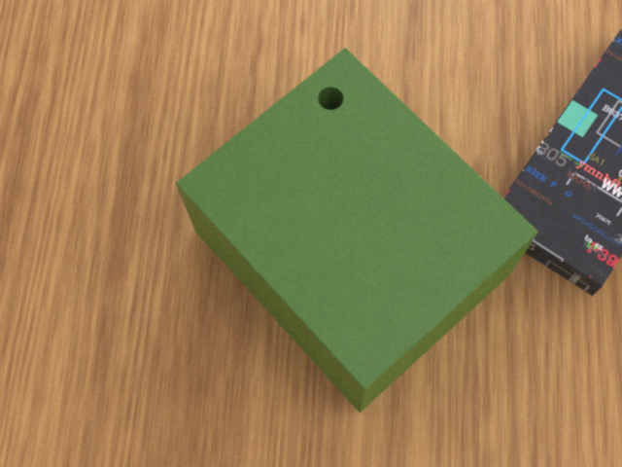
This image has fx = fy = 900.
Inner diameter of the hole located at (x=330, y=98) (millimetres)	13
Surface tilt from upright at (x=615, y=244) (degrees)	90
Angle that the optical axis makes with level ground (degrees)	70
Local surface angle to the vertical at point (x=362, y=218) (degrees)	90
